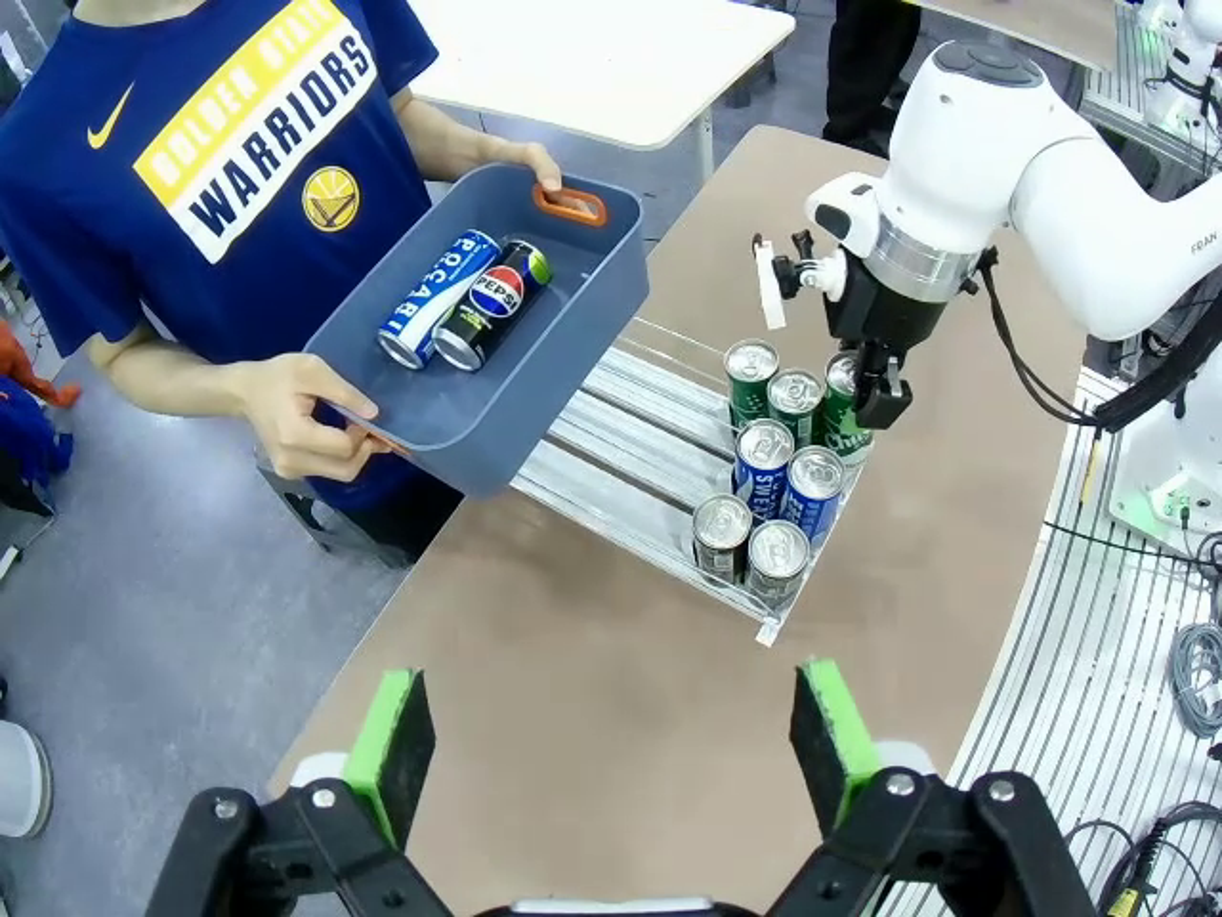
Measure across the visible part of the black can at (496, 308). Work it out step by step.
Physical span: about 4.6 cm
Edge pixels: (472, 289), (514, 322)
Span in pixels = sqrt((514 - 472)^2 + (322 - 289)^2) = 53 px
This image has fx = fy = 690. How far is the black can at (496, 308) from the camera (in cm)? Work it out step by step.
Depth = focal length * physical span / span in pixels = 690 * 4.6 / 53 = 59.9 cm
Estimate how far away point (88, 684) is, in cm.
165.7
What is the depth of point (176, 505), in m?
1.935
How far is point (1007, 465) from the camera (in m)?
0.700
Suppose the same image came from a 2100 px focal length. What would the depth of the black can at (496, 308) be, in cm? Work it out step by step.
Depth = focal length * physical span / span in pixels = 2100 * 4.6 / 53 = 182.3 cm
